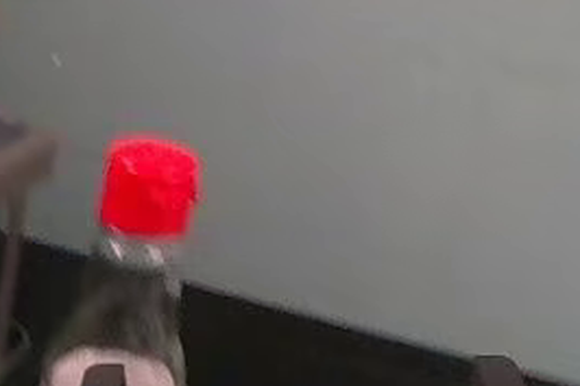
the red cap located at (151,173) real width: 0.028 meters
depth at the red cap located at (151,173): 0.255 meters
